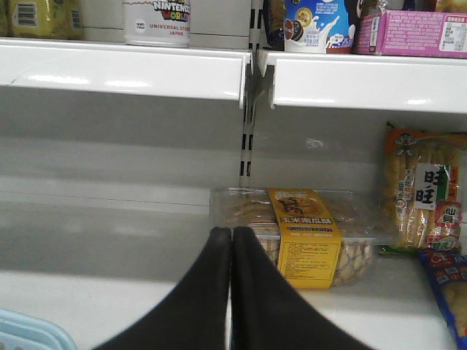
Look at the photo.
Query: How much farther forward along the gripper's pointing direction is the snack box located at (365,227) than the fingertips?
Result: Along the gripper's pointing direction, the snack box located at (365,227) lies ahead of the fingertips by 30.0 centimetres.
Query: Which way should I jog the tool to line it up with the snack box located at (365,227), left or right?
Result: With the gripper as reference, the snack box located at (365,227) sits to the right.
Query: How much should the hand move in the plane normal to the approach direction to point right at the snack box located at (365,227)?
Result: In the gripper's own frame, pointing the fingers straight at the snack box located at (365,227) calls for a shift of 17.3 centimetres right and 17.2 centimetres down.
